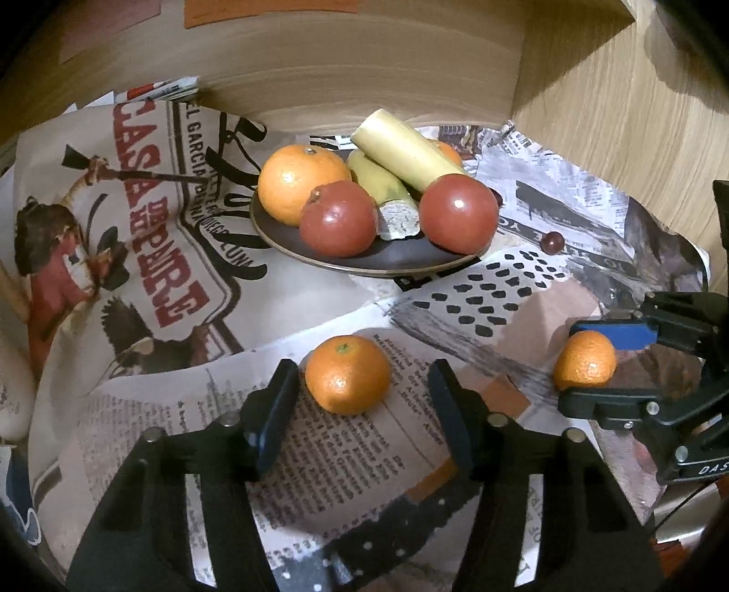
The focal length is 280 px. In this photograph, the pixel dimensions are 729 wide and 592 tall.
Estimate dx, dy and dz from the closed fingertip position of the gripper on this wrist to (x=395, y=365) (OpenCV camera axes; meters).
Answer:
(0.015, 0.000, 0.001)

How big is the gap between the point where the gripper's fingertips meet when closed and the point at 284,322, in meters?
0.051

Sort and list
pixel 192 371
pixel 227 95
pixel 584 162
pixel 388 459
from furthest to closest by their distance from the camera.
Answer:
pixel 584 162
pixel 227 95
pixel 192 371
pixel 388 459

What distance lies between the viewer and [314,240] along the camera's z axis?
14.9 cm

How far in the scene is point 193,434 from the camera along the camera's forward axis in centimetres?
6.3

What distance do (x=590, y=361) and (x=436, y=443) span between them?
0.267 ft

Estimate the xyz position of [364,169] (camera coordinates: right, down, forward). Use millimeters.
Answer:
(0, -96, 202)

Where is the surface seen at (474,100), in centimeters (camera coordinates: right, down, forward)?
(18.5, -32.6, 36.5)

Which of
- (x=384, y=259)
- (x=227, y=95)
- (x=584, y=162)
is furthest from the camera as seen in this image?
(x=584, y=162)

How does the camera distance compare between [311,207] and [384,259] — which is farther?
[384,259]

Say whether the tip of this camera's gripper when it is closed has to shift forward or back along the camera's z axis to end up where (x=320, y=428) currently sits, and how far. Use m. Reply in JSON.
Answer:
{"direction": "back", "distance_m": 0.025}

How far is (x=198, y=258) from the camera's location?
0.176m

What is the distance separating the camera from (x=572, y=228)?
0.791 ft

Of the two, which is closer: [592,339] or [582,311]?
[592,339]

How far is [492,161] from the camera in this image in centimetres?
37.4

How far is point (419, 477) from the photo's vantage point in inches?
3.55

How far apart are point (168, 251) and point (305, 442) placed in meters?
0.185

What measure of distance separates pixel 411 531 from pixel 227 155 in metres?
0.301

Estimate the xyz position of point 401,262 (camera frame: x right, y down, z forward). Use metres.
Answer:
(0.022, -0.018, 0.167)

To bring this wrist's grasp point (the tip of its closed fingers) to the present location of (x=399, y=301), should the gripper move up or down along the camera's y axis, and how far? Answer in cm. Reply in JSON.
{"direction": "up", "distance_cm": 3.0}

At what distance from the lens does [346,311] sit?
15.6 centimetres

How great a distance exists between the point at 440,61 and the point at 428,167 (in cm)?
29.6

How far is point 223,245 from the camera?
7.30 inches

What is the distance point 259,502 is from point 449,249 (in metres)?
0.160

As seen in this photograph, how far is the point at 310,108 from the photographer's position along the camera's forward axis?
29.7cm

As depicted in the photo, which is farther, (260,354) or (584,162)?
(584,162)

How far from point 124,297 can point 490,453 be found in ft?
0.750
